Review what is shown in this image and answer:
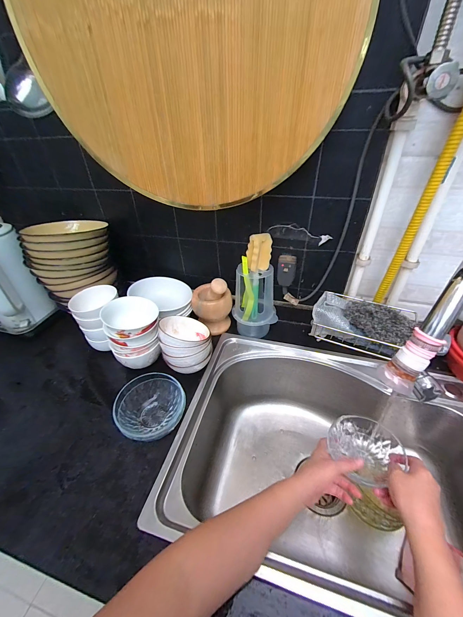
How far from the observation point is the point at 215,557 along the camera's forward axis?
0.949ft

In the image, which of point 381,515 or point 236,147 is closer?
point 236,147

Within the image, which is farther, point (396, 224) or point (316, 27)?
point (396, 224)

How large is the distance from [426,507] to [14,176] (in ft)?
3.857

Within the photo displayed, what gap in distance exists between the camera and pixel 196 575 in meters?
0.273

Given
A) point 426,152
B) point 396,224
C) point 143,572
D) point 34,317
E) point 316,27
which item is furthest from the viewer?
point 34,317

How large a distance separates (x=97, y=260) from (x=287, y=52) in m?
0.565

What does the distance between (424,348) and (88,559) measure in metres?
0.513

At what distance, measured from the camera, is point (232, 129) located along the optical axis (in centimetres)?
38.6

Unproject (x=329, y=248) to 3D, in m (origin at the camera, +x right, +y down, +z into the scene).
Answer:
(0.221, -0.137, 0.567)

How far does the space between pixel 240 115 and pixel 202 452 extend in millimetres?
648

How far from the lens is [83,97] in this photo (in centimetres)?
36.7

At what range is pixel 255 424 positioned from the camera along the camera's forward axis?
0.667m

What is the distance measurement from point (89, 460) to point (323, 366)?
1.751ft

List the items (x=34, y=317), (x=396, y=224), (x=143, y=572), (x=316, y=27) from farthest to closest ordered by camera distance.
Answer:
(x=34, y=317) > (x=396, y=224) > (x=316, y=27) > (x=143, y=572)

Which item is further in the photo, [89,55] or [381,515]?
[381,515]

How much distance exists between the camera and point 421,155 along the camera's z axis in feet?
1.422

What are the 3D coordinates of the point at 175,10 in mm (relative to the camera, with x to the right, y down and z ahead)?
(-70, -373, 313)

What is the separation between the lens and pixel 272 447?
2.071 ft

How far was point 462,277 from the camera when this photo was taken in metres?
0.265

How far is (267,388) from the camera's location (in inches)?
27.04

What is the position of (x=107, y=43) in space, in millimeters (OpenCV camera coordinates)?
(-165, -350, 332)

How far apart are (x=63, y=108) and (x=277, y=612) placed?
0.742m
